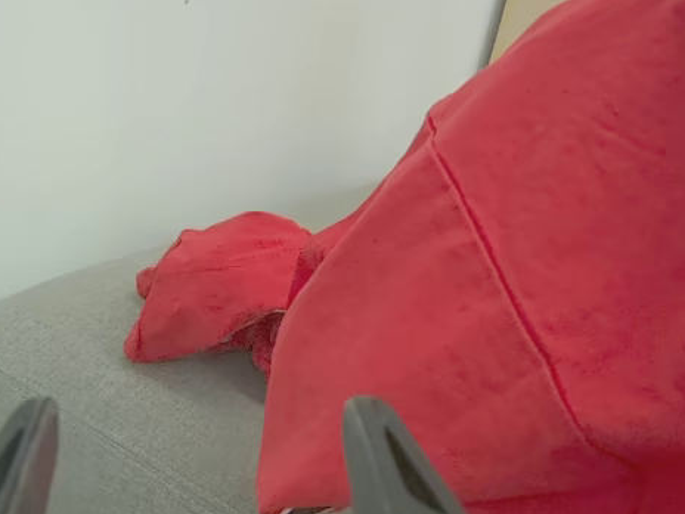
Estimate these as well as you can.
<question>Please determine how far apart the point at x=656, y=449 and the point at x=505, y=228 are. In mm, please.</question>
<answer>approximately 74 mm</answer>
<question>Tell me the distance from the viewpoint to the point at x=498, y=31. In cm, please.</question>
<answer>approximately 163.6 cm</answer>
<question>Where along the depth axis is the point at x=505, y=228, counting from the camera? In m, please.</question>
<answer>approximately 0.226 m</answer>
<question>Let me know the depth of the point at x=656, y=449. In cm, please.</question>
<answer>approximately 19.1 cm</answer>
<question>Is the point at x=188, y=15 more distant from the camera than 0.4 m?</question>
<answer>yes</answer>
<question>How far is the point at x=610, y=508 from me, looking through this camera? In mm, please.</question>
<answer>approximately 202 mm</answer>
